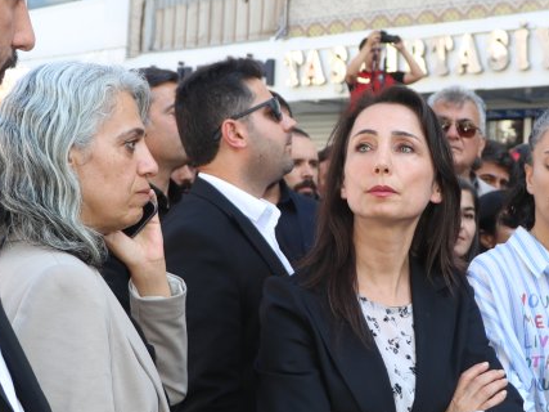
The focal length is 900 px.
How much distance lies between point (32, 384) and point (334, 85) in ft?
37.4

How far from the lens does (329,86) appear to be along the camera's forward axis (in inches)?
503

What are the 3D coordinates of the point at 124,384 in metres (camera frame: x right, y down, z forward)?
(-0.33, 0.39, 2.05)

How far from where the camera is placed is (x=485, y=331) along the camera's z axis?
8.71 ft

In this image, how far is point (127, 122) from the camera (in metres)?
2.32

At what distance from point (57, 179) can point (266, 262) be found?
965mm

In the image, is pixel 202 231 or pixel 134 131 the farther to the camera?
pixel 202 231

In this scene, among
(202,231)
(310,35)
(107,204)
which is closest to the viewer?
(107,204)

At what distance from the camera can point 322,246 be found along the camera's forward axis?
2.59 meters

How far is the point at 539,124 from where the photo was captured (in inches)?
127

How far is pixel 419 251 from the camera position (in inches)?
107

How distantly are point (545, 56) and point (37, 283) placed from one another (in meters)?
9.81

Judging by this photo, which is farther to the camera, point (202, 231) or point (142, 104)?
point (202, 231)

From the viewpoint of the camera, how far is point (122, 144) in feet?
7.56

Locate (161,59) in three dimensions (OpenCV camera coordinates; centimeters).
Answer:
(-184, -241, 1501)

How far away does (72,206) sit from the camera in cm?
214

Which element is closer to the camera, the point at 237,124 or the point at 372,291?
the point at 372,291

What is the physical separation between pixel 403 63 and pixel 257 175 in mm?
4417

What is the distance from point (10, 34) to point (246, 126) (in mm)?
1507

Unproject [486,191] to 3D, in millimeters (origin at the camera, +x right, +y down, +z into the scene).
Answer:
(1349, -93, 5614)

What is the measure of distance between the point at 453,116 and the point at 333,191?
2.75 meters

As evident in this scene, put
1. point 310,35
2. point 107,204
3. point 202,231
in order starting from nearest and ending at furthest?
point 107,204 < point 202,231 < point 310,35

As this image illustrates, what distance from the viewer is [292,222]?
4.02 metres
